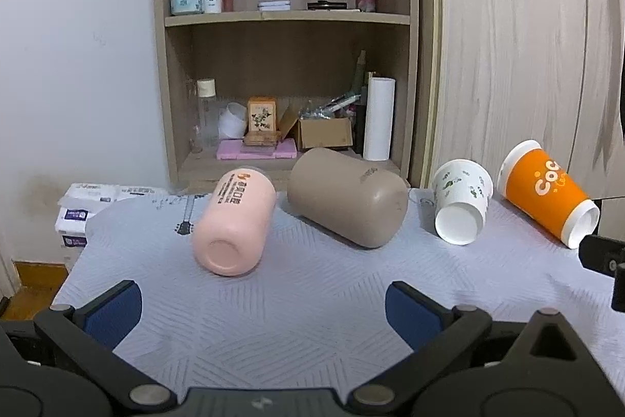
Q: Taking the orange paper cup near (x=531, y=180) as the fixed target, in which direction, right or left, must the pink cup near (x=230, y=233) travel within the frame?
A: Right.
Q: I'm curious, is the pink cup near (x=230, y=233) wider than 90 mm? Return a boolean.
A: False
